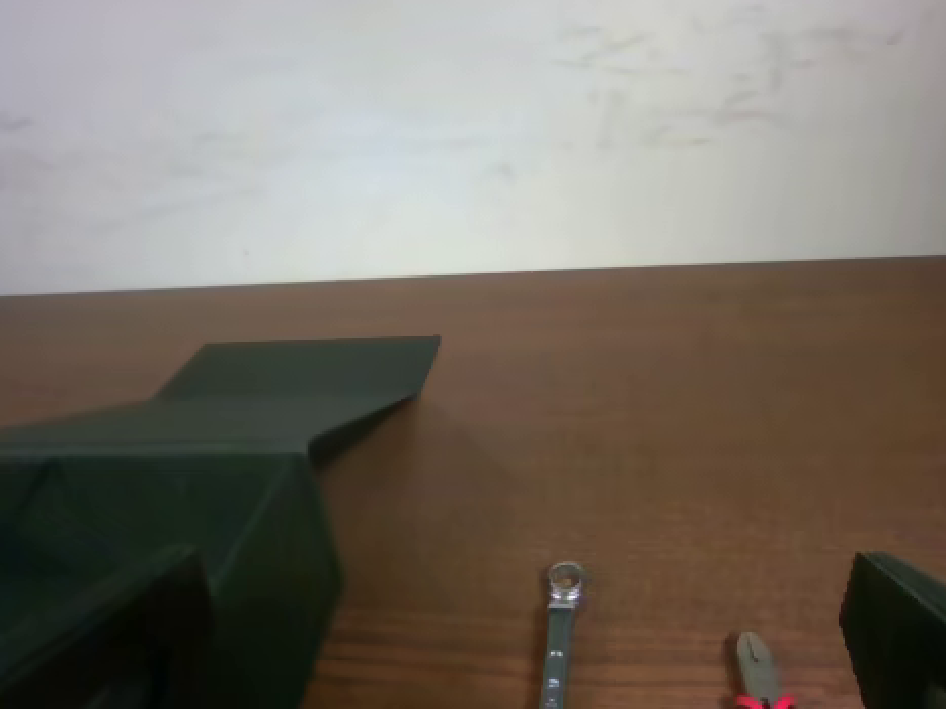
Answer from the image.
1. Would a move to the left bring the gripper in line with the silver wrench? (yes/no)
No.
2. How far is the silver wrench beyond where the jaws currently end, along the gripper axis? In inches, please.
7.1 inches or so.
